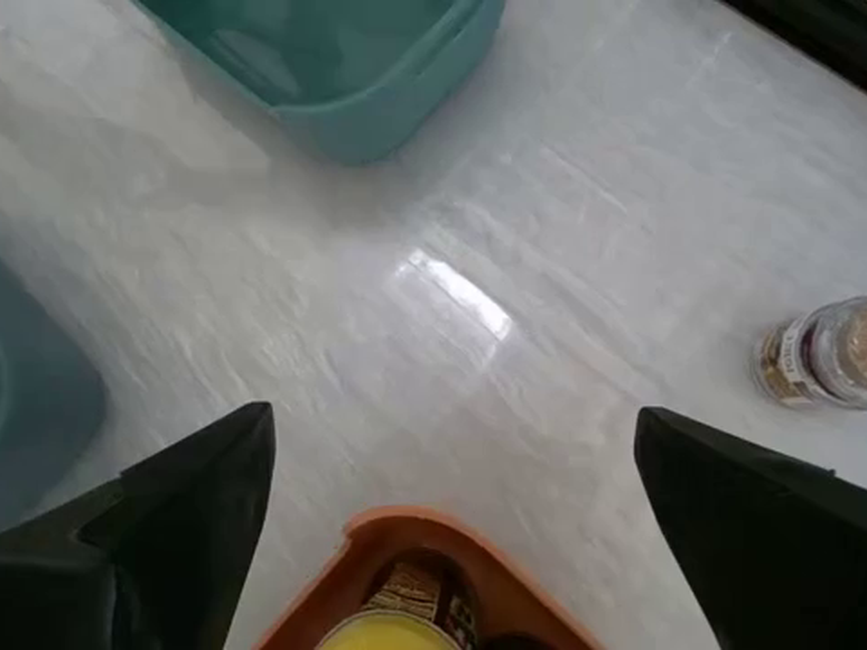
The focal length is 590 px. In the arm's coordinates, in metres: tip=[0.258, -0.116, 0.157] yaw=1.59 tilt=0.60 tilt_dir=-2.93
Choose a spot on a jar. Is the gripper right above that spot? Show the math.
Jar: at (855, 358)
Going straight down, the gripper lands at: (475, 448)
Gap right in the picture: about 0.132 m
Gap up in the picture: about 0.028 m
Picture right, in the arm's axes = (cos(yaw), sin(yaw)) = (cos(1.59), sin(1.59)) = (-0.019, 1.000)
Picture up, in the arm's axes = (-sin(yaw), cos(yaw)) = (-1.000, -0.019)
Move = gap right * picture right + gap up * picture up = 0.132 * (-0.019, 1.000) + 0.028 * (-1.000, -0.019) = (-0.031, 0.131) m
Target = tip + move = (0.258, -0.116) + (-0.031, 0.131) = (0.227, 0.015) m
Distance to move = sqrt((-0.031)^2 + 0.131^2) = 0.135 m
Lined up (within 0.02 m)? 0.135 >= 0.02, so no
